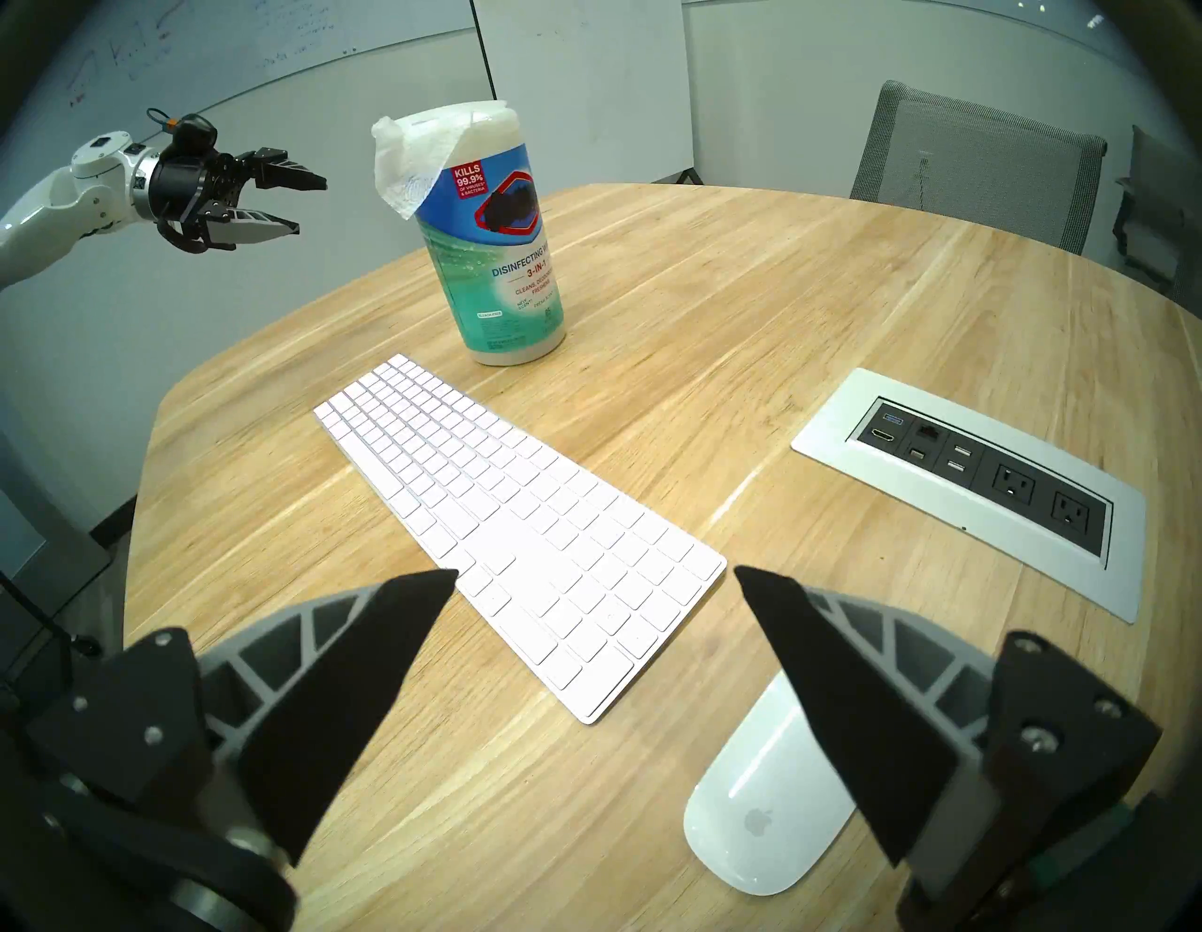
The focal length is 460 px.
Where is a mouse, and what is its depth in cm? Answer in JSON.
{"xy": [770, 803], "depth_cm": 16.2}
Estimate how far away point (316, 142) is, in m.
1.486
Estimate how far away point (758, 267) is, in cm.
53.0
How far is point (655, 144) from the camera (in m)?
2.244
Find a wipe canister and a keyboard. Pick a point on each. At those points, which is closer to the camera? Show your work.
Wipe canister: at (452, 166), depth ≈ 32.1 cm
Keyboard: at (574, 570), depth ≈ 26.6 cm
Compare the depths: 26.6 < 32.1
Answer: keyboard
